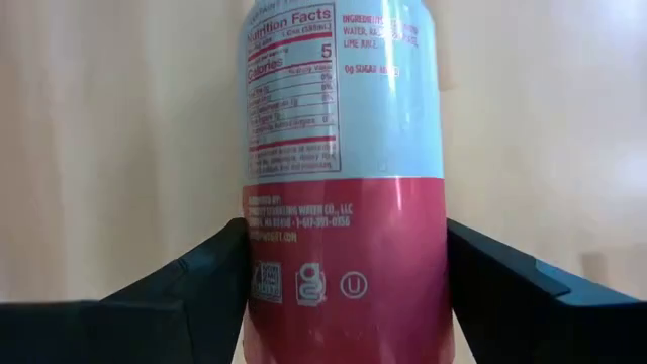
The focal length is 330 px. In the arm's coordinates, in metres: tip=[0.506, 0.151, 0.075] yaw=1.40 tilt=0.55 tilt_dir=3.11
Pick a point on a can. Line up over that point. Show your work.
Can: pixel (345, 187)
Going straight down, the gripper lands at: (353, 238)
Offset right in the picture ≈ -0.003 m
Offset up in the picture ≈ 0.011 m
Picture right, in the arm's axes = (cos(yaw), sin(yaw)) = (cos(1.40), sin(1.40)) = (0.170, 0.985)
Picture up, in the arm's axes = (-sin(yaw), cos(yaw)) = (-0.985, 0.170)
Move = offset right × picture right + offset up × picture up = -0.003 × (0.170, 0.985) + 0.011 × (-0.985, 0.170) = (-0.011, -0.001) m
Target = tip + move = (0.506, 0.151) + (-0.011, -0.001) = (0.495, 0.150) m
Length of the move = √((-0.011)² + (-0.001)²) = 0.011 m
Lined up before the move (within 0.02 m)? 0.011 < 0.02, so yes
